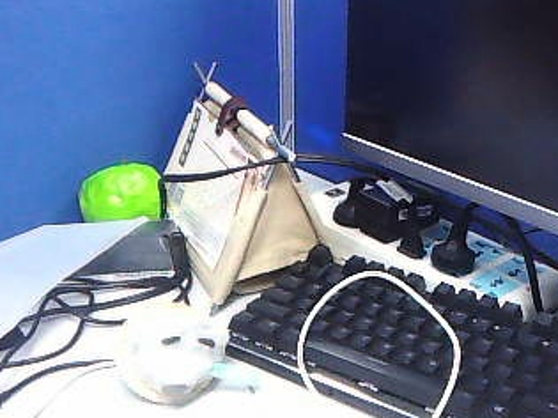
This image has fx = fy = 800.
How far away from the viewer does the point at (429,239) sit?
28.6 inches
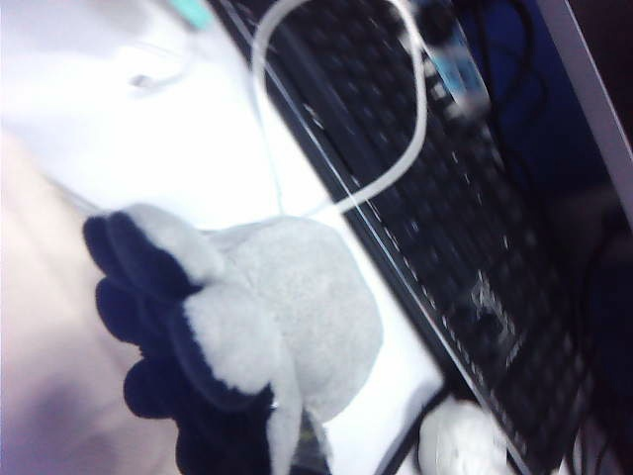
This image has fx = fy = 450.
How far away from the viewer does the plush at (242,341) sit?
3.1 inches
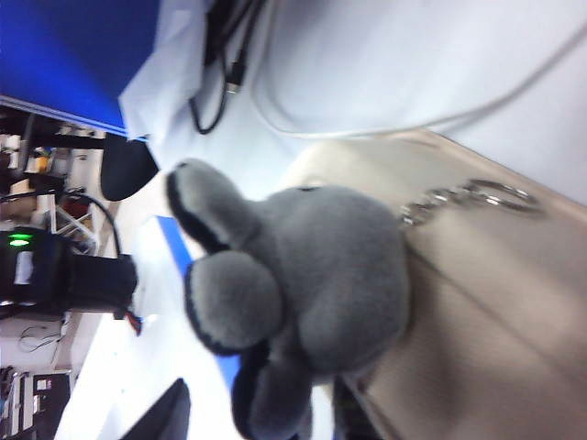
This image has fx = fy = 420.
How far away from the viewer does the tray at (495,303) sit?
4.1 inches
